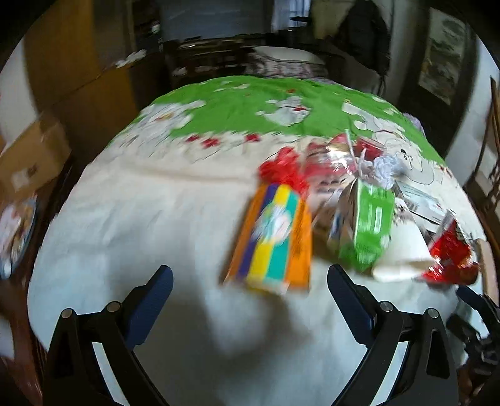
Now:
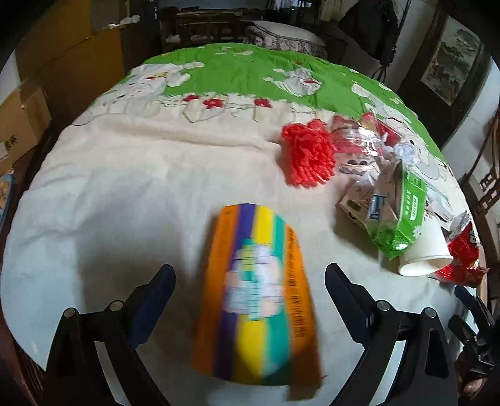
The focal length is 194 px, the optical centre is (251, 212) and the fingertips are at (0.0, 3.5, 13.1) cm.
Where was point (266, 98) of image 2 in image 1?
[256, 132]
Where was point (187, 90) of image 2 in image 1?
[190, 131]
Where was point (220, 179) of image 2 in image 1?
[213, 209]
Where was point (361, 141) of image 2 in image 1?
[331, 163]
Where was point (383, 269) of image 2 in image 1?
[364, 277]
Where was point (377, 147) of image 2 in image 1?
[350, 165]
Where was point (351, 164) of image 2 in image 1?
[327, 184]
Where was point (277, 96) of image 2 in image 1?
[266, 129]
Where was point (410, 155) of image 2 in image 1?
[391, 165]
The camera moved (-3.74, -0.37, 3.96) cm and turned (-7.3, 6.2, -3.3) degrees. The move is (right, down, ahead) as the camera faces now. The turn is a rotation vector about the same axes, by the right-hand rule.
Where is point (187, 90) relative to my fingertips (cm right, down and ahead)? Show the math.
Match in image 1: (190, 131)
Lens distortion: too large to triangulate
Depth by eye ≈ 24.1 cm
Right of the camera ≈ -9.7 cm
Down from the camera ≈ -18.6 cm
Offset = (right, down, depth) - fingertips = (-9.7, -18.6, 24.1) - (0.0, 3.5, 13.1) = (-9.7, -22.1, 11.0) cm
Is that point where the fingertips would close? no
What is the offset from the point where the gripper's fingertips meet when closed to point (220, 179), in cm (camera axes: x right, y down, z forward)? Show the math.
Match in image 1: (213, 209)
Lens distortion: small
Corrected for the turn = (213, 209) rotated by (7.3, -6.2, 3.3) degrees = (191, 181)
Parallax in x = 191 - 220 = -29 px
Pixels from centre = 191 - 251 = -60 px
Depth = (focal length × move right - pixels from centre × move ahead) / parallax = (194 × (-3.74) - (-60) × 3.96) / (-29) = (-725.56 - (-237.6)) / (-29) = -487.96 / (-29) = 16.8 cm
Right of the camera = (x - centre x) × depth / focal length = (220 - 251) × 16.8 / 194 = -2.7 cm
Down from the camera = (y - centre y) × depth / focal length = (179 - 212) × 16.8 / 194 = -2.9 cm
Offset = (right, down, depth) - fingertips = (-2.7, -2.9, 16.8) - (0.0, 3.5, 13.1) = (-2.7, -6.4, 3.7) cm
Is that point where the fingertips would close? no
